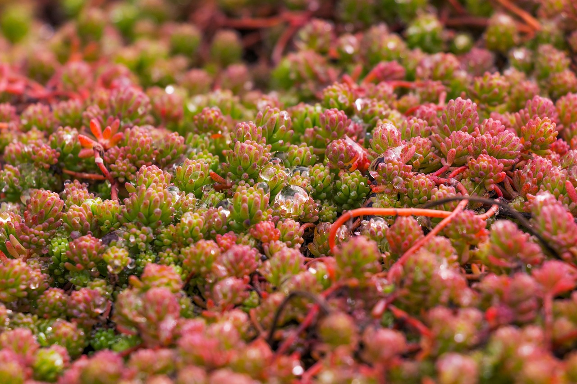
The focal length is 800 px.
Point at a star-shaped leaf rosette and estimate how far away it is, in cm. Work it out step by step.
Location: (101, 147)
Opposite edges: (97, 120), (113, 199)
Size in the image = √((113 − 97)² + (199 − 120)²) = 81 px
Physical size ≈ 2.5 cm
Depth = focal length × physical size / size in the image = 800 × 2.5 / 81 = 24.7 cm
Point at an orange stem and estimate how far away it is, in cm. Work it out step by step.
Location: (381, 213)
Opposite edges: (331, 226), (465, 204)
Size in the image = √((465 − 331)² + (226 − 204)²) = 136 px
Physical size ≈ 3.8 cm
Depth = focal length × physical size / size in the image = 800 × 3.8 / 136 = 22.4 cm
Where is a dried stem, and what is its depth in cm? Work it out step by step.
Location: (304, 323)
Opposite edges: (269, 344), (329, 288)
Size in the image = √((329 − 269)² + (344 − 288)²) = 82 px
Physical size ≈ 2.0 cm
Depth = focal length × physical size / size in the image = 800 × 2.0 / 82 = 19.5 cm
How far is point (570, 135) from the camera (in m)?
0.251
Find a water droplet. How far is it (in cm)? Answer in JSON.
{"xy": [291, 199], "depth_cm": 23.3}
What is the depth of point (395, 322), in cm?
20.3
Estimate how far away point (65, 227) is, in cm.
23.2
